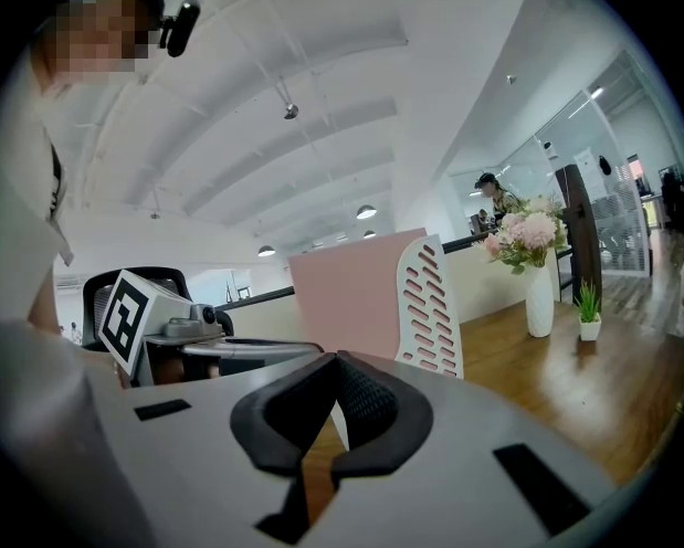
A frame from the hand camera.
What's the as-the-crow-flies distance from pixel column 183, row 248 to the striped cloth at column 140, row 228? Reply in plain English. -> I don't see any striped cloth in this image.
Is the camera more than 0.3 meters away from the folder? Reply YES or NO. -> NO
